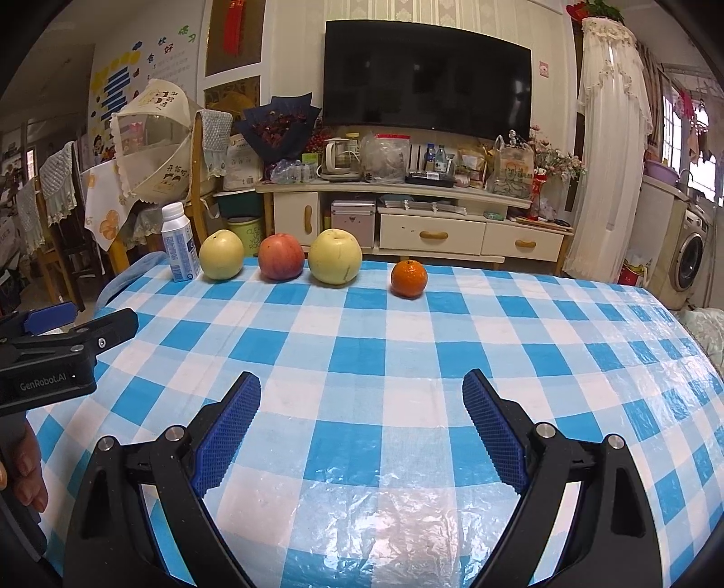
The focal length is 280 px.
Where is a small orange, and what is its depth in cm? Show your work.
Position in the image: (408, 278)
Opposite edges: (409, 259), (409, 297)
Span in the image = 297 − 259 = 38 px
Physical span ≈ 5.2 cm
Distance = focal length × physical span ÷ span in the image = 280 × 5.2 ÷ 38 = 38.3 cm
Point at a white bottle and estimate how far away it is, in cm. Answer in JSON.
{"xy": [177, 233], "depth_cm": 37.8}
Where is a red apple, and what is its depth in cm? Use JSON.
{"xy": [280, 252], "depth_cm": 39.7}
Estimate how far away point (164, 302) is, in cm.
36.2
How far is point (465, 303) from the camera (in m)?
0.379
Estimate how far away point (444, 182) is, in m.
1.305
